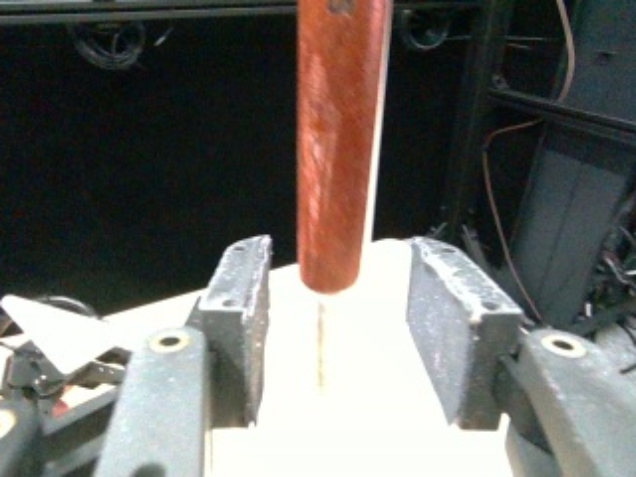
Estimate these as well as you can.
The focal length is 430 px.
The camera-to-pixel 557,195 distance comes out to 4.2 ft.
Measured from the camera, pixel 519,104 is 3.9 ft away.
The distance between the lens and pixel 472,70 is 4.1 ft.
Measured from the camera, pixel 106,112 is 3.0 ft away.
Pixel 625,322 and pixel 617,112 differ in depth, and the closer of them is pixel 617,112.
